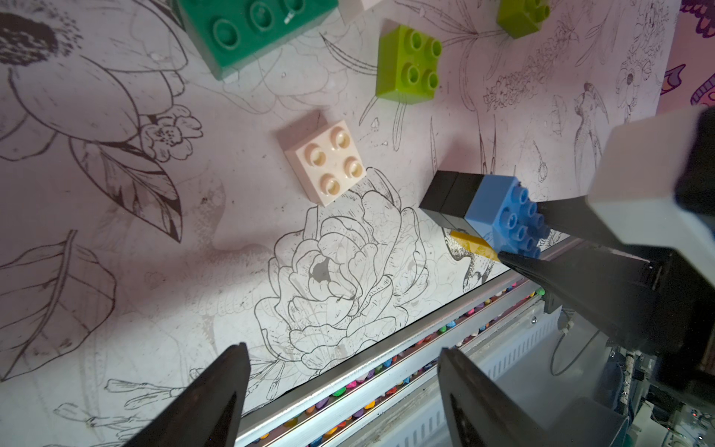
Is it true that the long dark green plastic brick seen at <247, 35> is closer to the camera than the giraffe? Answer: Yes
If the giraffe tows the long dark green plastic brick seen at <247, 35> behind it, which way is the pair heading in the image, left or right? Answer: Right
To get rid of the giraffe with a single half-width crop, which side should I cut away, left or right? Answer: Right
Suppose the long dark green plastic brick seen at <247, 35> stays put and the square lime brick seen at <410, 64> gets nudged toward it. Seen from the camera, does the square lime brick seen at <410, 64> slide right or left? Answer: Left
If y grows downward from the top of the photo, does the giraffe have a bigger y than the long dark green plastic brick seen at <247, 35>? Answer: Yes
